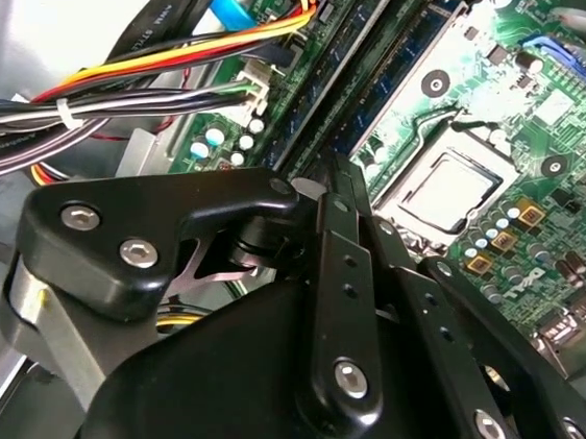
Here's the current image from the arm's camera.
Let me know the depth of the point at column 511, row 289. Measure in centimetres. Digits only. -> 23.7
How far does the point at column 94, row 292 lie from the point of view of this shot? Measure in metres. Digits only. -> 0.070
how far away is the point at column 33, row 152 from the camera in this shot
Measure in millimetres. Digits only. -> 128
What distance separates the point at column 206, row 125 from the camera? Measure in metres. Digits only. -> 0.175
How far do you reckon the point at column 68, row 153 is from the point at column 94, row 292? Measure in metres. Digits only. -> 0.159
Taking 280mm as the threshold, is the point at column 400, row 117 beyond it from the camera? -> no
